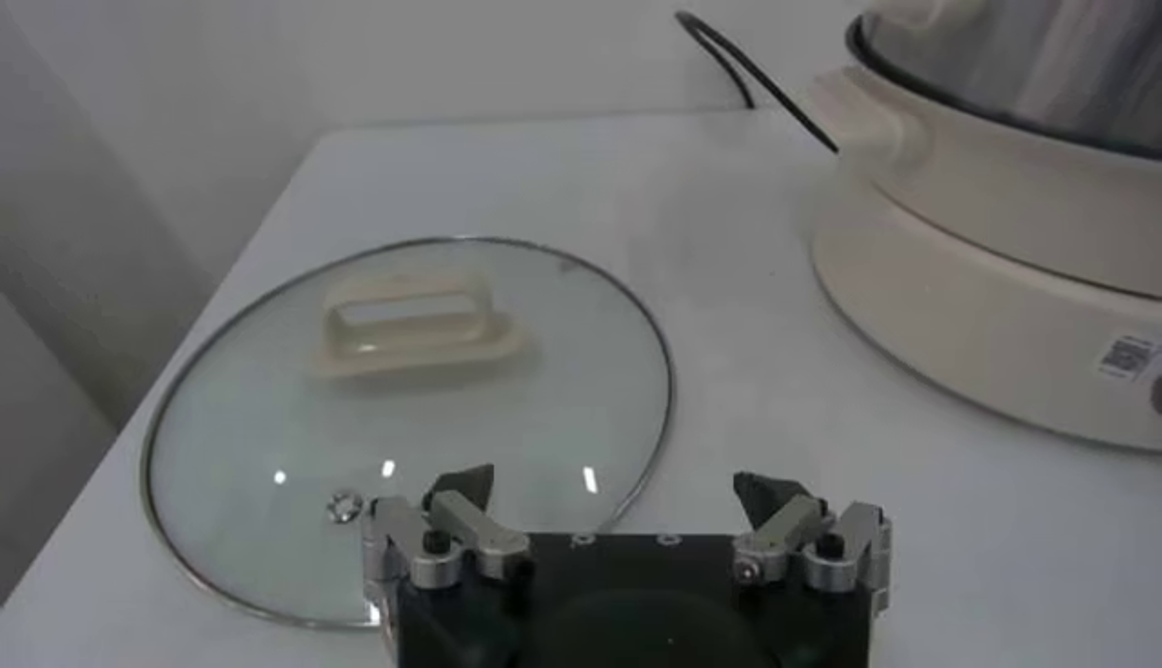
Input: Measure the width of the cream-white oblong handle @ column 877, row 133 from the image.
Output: 3.4 centimeters
